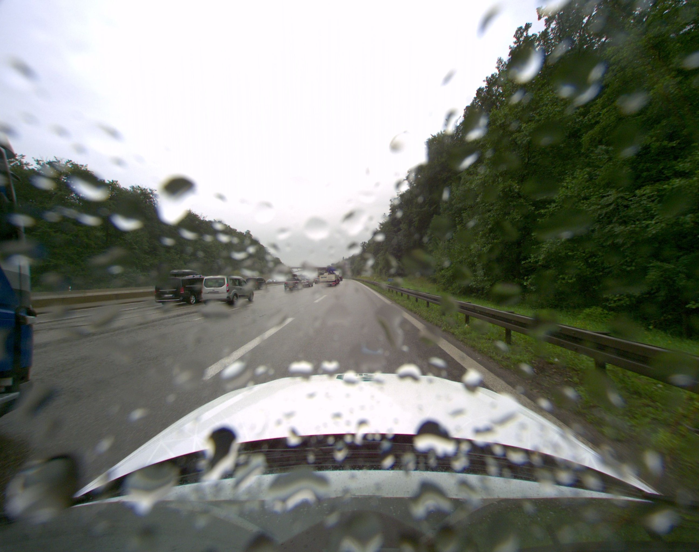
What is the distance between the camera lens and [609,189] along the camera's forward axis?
8677 mm

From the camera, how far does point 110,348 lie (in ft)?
20.1

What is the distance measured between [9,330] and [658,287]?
38.7 feet

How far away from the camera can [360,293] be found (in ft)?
75.3

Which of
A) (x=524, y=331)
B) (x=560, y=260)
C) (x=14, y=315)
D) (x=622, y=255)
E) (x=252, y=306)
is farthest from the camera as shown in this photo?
(x=252, y=306)

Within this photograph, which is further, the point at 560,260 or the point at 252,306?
the point at 252,306

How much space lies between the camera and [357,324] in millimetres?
8187

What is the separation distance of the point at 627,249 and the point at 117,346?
13702 millimetres

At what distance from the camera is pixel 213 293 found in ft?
49.3

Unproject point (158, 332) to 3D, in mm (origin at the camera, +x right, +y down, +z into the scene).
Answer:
(-5814, 1709, 7775)

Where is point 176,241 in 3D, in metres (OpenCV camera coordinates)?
(-54.30, -10.07, 79.95)

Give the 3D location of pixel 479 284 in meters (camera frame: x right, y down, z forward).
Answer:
(7.49, 0.58, 15.62)

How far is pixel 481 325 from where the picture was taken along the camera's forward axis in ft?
23.7

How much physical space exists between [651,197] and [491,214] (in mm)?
7497

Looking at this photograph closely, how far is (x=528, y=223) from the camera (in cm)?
1416

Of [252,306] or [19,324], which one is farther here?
[252,306]

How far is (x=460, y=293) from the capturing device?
68.7ft

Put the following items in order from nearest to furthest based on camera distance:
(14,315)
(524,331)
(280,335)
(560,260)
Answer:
(14,315) → (524,331) → (280,335) → (560,260)

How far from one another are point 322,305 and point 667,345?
1166 centimetres

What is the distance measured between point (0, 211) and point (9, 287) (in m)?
0.74

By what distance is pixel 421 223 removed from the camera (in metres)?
49.1

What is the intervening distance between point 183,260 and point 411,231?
68568mm

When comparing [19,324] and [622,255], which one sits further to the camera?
[622,255]
